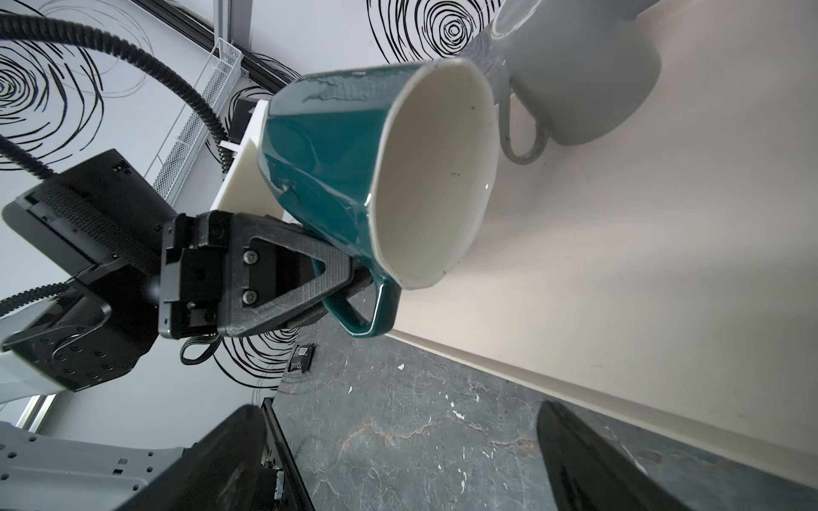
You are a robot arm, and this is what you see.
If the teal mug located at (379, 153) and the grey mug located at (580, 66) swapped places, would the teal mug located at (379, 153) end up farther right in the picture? yes
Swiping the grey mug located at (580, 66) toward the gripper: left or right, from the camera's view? left
